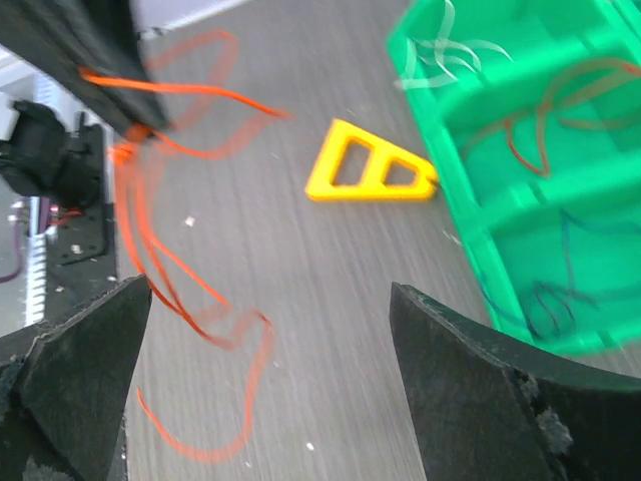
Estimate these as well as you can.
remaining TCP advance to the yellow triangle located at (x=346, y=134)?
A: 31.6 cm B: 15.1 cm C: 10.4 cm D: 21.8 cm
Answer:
A
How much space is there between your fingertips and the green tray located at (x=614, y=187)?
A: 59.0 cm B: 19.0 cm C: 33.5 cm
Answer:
C
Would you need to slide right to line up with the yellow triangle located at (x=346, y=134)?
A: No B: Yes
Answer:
B
